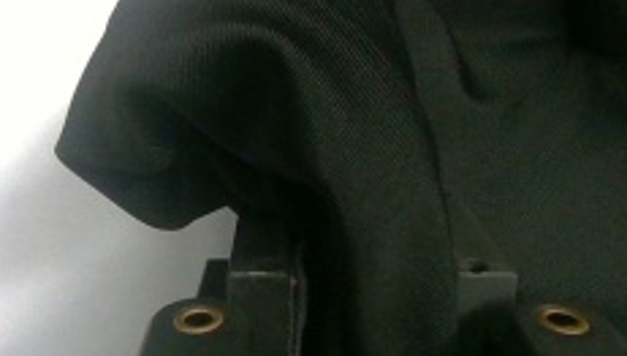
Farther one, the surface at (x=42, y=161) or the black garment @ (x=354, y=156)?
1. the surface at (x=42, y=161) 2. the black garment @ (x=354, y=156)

1

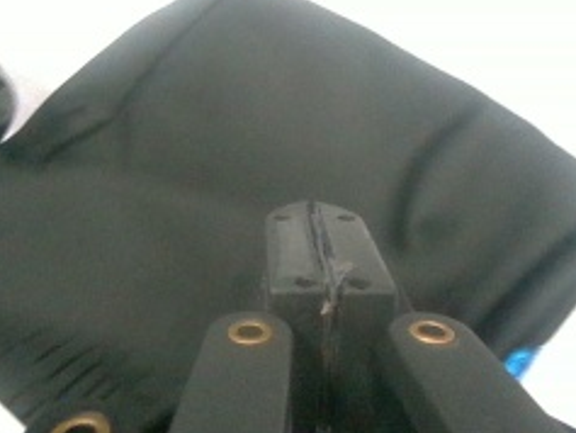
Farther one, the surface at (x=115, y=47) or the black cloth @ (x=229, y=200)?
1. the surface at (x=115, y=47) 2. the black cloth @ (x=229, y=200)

1

